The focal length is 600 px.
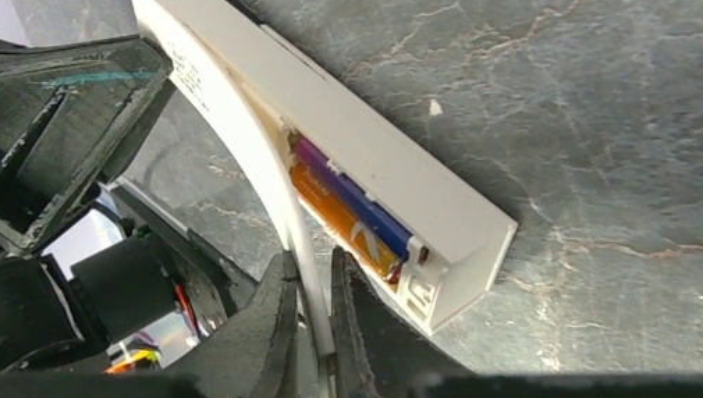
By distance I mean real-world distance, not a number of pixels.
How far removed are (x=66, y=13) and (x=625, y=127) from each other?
384 mm

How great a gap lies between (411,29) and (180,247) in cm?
28.6

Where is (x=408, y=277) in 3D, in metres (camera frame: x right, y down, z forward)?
(0.013, 0.018, 0.141)

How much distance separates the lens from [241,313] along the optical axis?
0.10m

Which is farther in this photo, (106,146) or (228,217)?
(228,217)

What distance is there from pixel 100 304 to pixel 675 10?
37.5cm

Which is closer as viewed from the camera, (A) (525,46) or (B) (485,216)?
(A) (525,46)

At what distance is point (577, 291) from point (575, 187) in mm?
27

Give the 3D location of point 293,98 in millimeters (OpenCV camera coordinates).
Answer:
(-16, -27, 161)

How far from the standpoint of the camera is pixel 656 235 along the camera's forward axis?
0.11 metres

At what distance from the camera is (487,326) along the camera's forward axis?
0.17 metres

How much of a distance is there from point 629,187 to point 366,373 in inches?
2.55

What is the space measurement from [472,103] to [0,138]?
0.546 feet

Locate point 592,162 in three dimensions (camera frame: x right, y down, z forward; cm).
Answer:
(4.5, -0.7, 11.6)

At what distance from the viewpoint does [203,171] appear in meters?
0.30

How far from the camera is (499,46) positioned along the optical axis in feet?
0.40

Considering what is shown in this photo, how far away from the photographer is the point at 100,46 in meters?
0.20

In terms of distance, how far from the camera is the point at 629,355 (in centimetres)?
13.0

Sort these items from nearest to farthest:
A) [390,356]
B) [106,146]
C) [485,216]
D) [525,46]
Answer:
1. [390,356]
2. [525,46]
3. [485,216]
4. [106,146]

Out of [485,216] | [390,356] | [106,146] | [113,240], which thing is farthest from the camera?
[113,240]

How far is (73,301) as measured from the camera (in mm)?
377

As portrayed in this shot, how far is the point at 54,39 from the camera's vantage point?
45.2 centimetres

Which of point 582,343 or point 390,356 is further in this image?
point 582,343
